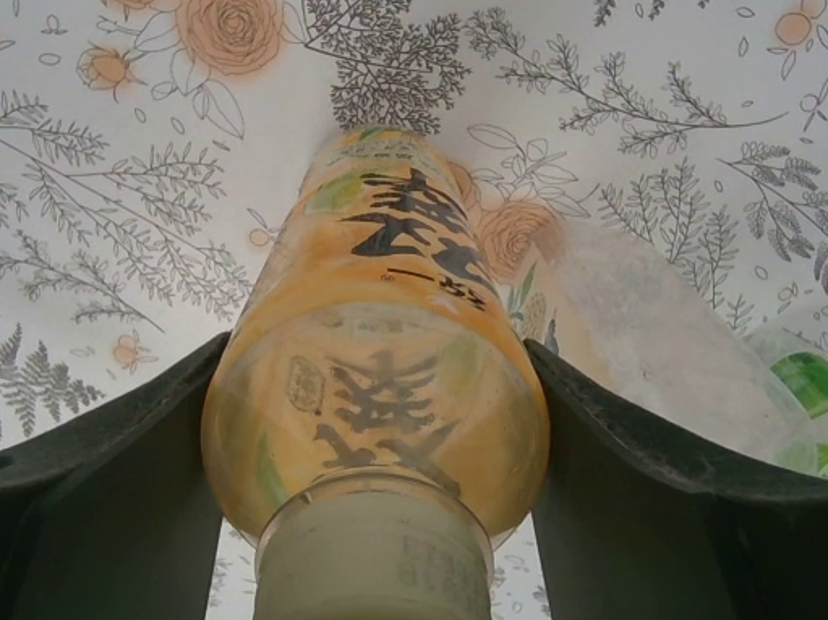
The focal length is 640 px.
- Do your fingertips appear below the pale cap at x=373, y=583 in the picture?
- no
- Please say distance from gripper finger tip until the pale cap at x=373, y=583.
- 3.0 in
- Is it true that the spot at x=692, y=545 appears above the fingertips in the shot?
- no
